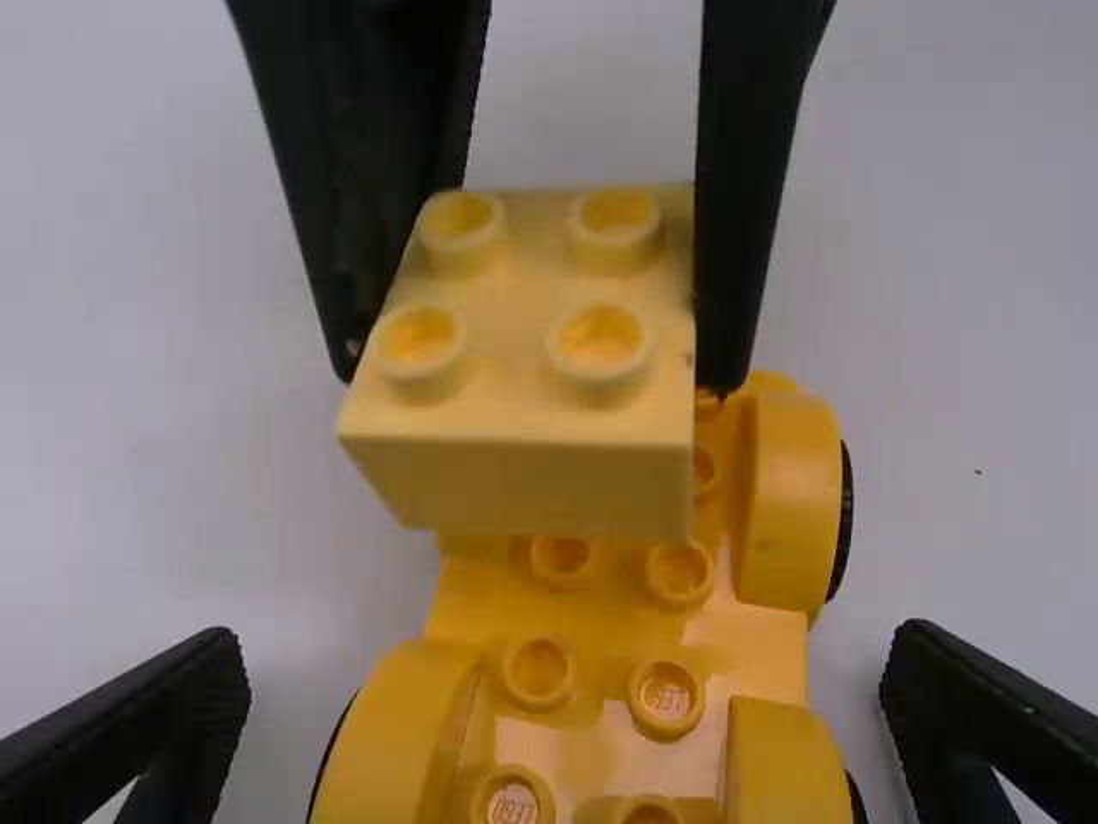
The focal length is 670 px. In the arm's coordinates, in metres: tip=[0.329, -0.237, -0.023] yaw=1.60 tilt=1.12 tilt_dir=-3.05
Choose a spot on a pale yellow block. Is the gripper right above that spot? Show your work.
Pale yellow block: pixel (515, 488)
Going straight down, the gripper lands at: (567, 661)
Error right in the image ~ 0.000 m
Error up in the image ~ 0.003 m
Image right, in the arm's axes = (cos(yaw), sin(yaw)) = (cos(1.60), sin(1.60)) = (-0.029, 1.000)
Image up, in the arm's axes = (-sin(yaw), cos(yaw)) = (-1.000, -0.029)
Move = error right * image right + error up * image up = 0.000 * (-0.029, 1.000) + 0.003 * (-1.000, -0.029) = (-0.003, 0.000) m
Target = tip + move = (0.329, -0.237) + (-0.003, 0.000) = (0.326, -0.237) m
Length of the move = sqrt((-0.003)**2 + 0.000**2) = 0.003 m
Lined up (within 0.02 m)? 0.003 < 0.02, so yes
